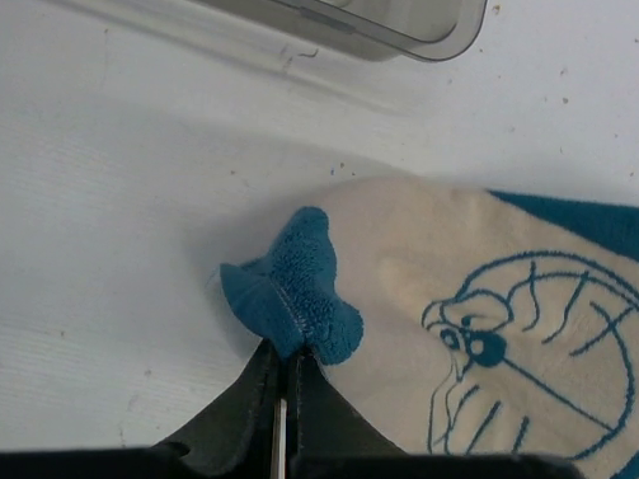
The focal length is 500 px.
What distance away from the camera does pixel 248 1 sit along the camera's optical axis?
35.3 cm

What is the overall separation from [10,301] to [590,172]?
49.9 centimetres

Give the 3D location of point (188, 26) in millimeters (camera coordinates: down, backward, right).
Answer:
(-149, -349, -91)

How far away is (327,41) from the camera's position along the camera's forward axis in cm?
38.0

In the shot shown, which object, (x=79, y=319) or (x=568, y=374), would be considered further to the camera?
(x=568, y=374)

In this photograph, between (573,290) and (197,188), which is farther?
(573,290)

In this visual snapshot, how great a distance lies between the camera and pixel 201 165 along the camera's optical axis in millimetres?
353

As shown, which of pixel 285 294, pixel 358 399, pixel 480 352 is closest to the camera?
pixel 285 294

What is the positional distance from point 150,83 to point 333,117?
135mm

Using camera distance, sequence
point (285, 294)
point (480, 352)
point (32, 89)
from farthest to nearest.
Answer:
point (480, 352) → point (32, 89) → point (285, 294)

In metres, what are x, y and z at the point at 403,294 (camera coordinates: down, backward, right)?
(0.043, -0.388, 0.066)

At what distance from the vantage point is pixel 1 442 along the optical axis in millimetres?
308

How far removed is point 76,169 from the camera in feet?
1.067

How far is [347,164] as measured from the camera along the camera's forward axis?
39.1 centimetres

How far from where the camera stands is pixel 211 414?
0.087 meters

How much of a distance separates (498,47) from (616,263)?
0.744 feet

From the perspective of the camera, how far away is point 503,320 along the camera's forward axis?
1.366 ft

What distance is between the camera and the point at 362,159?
0.395m

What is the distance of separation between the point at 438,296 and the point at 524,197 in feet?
0.402

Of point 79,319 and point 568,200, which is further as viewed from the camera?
point 568,200

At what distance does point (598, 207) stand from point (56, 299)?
0.456m

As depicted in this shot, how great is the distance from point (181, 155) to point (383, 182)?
0.156 m

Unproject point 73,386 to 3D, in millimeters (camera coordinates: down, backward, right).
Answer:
(98, -323, -164)
